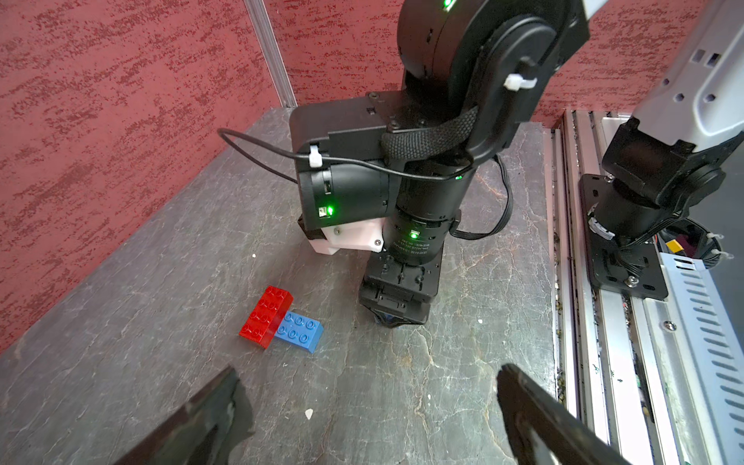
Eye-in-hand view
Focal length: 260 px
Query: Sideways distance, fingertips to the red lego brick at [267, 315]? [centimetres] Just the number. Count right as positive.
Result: -12.1
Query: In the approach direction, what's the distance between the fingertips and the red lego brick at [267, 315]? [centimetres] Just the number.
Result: 17.2
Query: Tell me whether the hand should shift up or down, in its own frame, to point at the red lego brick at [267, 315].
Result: down
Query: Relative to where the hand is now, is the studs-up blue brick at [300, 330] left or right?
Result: left
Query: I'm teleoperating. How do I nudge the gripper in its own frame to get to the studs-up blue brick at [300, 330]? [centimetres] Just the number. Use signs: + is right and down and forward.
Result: [-8.3, 15.5, 16.8]
